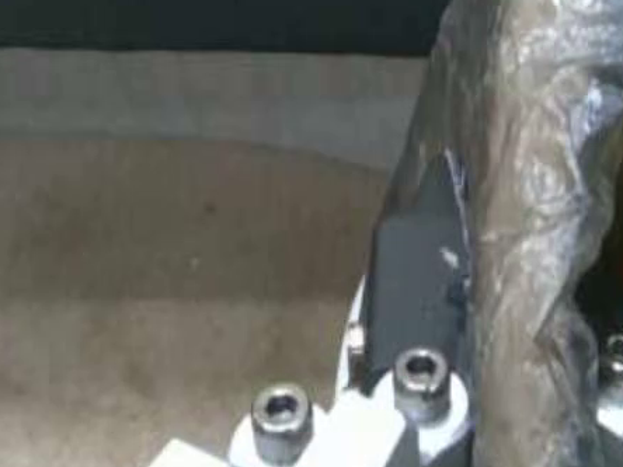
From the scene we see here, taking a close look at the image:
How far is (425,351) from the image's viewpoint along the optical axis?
0.088 m

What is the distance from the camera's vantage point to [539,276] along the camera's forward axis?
0.081 m

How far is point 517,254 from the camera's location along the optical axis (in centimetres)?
8.3

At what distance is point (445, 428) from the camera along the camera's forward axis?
3.38 inches

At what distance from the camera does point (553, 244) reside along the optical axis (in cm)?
8.2
